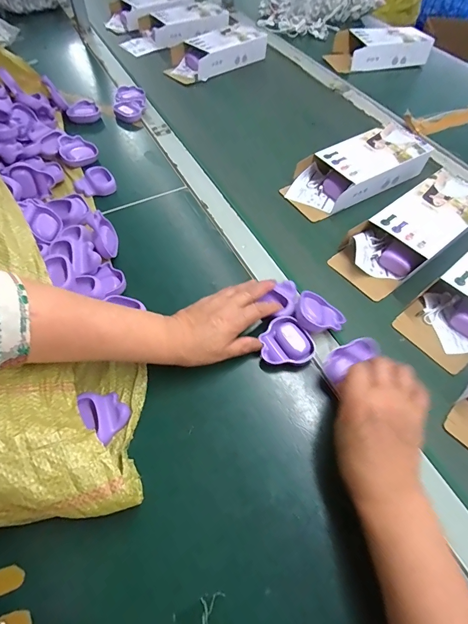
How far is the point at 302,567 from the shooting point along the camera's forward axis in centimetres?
30.8

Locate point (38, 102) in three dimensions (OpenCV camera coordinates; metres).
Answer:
(-0.346, -0.370, 0.612)

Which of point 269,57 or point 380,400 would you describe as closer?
point 380,400

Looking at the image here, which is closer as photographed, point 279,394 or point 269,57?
point 279,394

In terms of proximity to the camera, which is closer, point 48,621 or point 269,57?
point 48,621

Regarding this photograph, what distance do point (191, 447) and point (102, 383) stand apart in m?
0.125

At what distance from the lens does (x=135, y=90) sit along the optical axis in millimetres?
713

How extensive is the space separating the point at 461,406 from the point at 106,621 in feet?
1.344

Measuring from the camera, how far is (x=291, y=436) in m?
0.369

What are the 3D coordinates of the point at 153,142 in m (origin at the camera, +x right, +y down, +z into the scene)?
(-0.152, -0.320, 0.655)

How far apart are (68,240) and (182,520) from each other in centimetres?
36.1

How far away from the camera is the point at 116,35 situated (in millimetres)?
926

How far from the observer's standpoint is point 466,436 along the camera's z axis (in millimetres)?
371

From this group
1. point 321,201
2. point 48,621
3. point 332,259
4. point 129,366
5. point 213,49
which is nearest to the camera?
point 48,621

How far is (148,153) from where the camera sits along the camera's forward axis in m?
0.642

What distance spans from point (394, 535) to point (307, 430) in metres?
0.123

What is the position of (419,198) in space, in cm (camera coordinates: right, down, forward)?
(26.8, -16.4, 50.0)

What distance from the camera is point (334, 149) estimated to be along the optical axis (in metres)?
0.571

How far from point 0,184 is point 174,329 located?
296 millimetres

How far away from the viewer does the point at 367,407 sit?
30.2 centimetres

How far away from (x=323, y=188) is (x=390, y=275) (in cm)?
19.4

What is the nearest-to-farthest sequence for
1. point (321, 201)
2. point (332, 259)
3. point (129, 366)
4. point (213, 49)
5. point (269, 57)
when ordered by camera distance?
point (129, 366) < point (332, 259) < point (321, 201) < point (213, 49) < point (269, 57)

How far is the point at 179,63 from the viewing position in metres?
0.823
